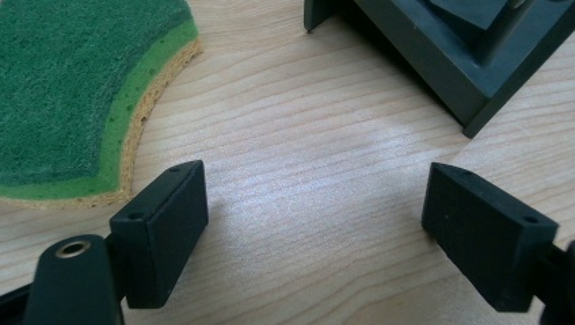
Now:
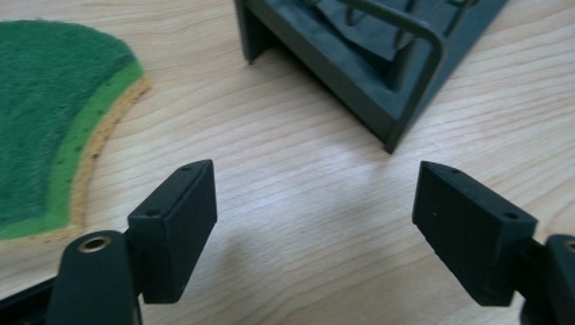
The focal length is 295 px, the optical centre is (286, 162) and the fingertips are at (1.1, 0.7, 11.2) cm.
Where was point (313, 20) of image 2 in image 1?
out of view
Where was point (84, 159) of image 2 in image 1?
[134, 120]
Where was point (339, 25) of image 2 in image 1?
out of view
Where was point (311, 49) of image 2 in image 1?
[393, 11]
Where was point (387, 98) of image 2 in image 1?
[475, 72]
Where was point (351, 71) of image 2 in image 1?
[438, 39]
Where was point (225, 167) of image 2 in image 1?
[283, 140]
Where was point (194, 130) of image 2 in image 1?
[250, 99]
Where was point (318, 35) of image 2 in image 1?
out of view
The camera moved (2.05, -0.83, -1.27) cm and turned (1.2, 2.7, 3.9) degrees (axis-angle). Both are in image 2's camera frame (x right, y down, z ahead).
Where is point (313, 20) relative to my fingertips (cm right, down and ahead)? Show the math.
Match in image 1: out of view, so can't triangulate
Depth by eye ≈ 12.7 cm
Right of the camera = (x - centre x) · depth / focal length = (313 - 286) · 12.7 / 295 = 1.2 cm
Down from the camera = (y - centre y) · depth / focal length = (20 - 162) · 12.7 / 295 = -6.1 cm
From the fingertips = (right, down, depth) - fingertips = (1.2, -6.1, 12.7) - (1.1, 0.7, 11.2) = (0.1, -6.8, 1.5) cm
Between the fingers? no
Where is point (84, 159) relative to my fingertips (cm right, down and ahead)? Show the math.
Match in image 1: (134, 120)
Lens distortion: small
Without the rotation = (134, 120) rotated by (-1.2, -2.7, -3.9) degrees = (114, 136)
Shift in x = 114 - 84 = 30 px
Pixels from centre = 114 - 286 = -172 px
Depth = (focal length · move right - pixels from centre · move ahead) / shift = (295 · 2.05 - (-172) · (-1.27)) / 30 = (604.75 - 218.44) / 30 = 386.31 / 30 = 12.9 cm
Right of the camera = (x - centre x) · depth / focal length = (84 - 286) · 12.9 / 295 = -8.8 cm
Down from the camera = (y - centre y) · depth / focal length = (159 - 162) · 12.9 / 295 = -0.1 cm
From the fingertips = (right, down, depth) - fingertips = (-8.8, -0.1, 12.9) - (1.1, 0.7, 11.2) = (-9.9, -0.8, 1.7) cm
Between the fingers? no
